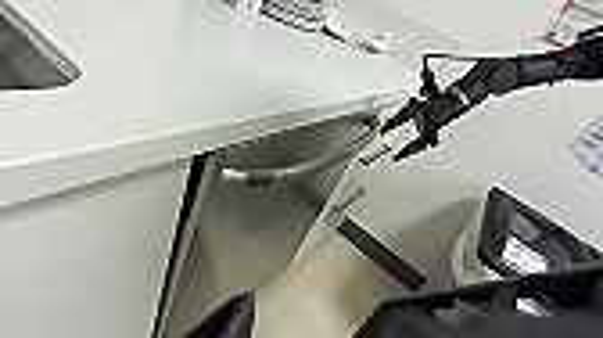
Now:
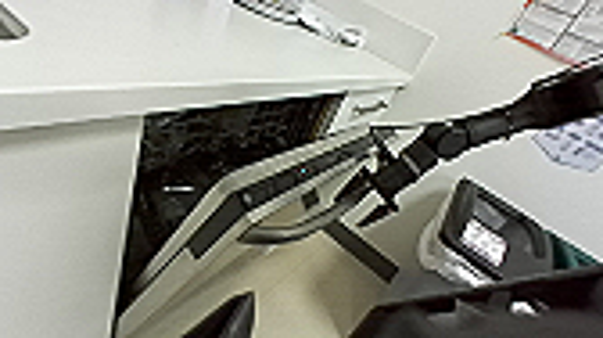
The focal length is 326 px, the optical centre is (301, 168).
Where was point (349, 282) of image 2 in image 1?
[375, 293]
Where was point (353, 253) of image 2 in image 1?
[378, 263]
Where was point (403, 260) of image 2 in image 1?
[432, 272]
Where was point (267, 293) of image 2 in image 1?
[292, 303]
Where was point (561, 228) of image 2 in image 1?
[601, 241]
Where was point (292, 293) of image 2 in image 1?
[316, 302]
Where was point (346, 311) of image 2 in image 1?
hidden
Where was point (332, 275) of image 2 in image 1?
[356, 285]
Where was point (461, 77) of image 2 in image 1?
hidden
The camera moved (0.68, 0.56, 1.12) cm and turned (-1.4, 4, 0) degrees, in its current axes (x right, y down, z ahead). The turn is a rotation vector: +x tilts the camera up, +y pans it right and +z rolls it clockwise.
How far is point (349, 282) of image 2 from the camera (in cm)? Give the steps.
Same point in image 1: (375, 293)
Lens distortion: small
Corrected for the turn = (375, 293) rotated by (1.4, -4, 0) degrees = (351, 282)
Parallax in x = 351 - 349 = 2 px, too small to triangulate
Depth by eye ~ 154.2 cm
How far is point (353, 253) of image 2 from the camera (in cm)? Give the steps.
Same point in image 1: (378, 263)
Lens distortion: small
Corrected for the turn = (378, 263) rotated by (1.4, -4, 0) degrees = (354, 253)
Parallax in x = 354 - 353 = 1 px, too small to triangulate
Depth by eye ~ 167.6 cm
